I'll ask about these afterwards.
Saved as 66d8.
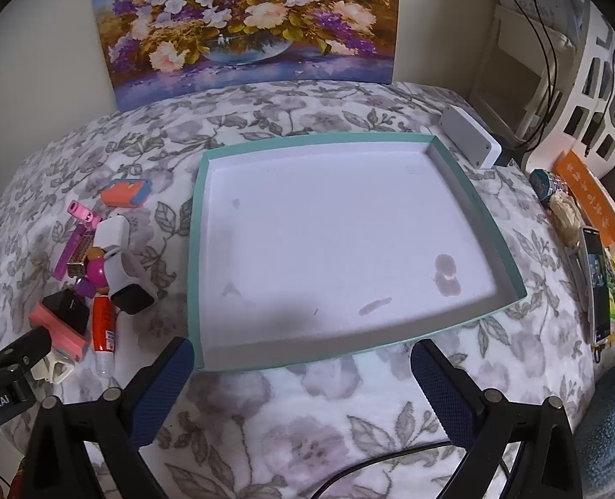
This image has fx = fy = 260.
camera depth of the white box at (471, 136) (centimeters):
29.9
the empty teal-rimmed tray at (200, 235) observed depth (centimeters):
22.6
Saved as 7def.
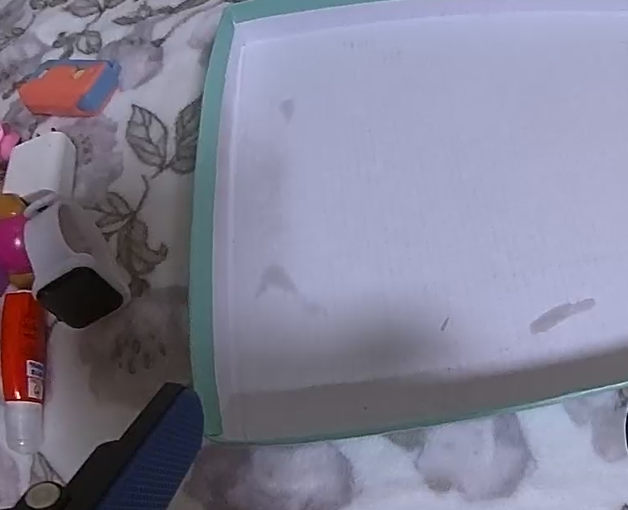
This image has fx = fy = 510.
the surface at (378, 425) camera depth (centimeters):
18.6
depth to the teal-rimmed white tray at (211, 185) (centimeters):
22.1
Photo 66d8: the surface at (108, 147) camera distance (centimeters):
34.4
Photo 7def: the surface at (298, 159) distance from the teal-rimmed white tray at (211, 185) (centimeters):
4.7
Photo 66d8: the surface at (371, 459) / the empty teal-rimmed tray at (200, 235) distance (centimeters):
23.9
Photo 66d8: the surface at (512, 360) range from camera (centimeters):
17.6
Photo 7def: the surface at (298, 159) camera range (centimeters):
24.4
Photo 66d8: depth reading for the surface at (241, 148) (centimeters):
27.0
